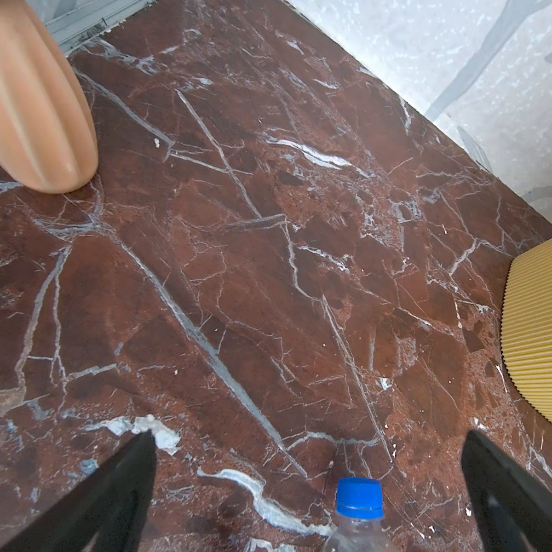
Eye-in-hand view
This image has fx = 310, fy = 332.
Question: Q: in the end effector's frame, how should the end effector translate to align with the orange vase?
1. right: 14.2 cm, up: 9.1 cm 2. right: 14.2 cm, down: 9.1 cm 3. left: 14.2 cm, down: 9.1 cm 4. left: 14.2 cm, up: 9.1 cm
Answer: 4.

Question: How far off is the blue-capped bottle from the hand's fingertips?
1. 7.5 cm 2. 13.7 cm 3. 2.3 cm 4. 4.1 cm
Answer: 2.

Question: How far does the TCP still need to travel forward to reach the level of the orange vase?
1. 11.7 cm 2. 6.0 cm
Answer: 1.

